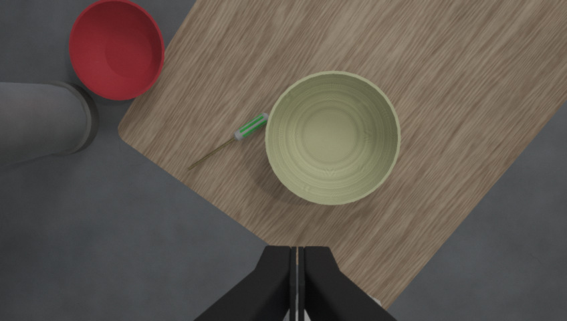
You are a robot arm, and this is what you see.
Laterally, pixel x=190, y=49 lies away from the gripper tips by 5.0 inches to the left.
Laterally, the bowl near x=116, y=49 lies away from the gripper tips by 8.4 inches to the left.
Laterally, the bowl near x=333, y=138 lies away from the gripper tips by 1.6 inches to the right.
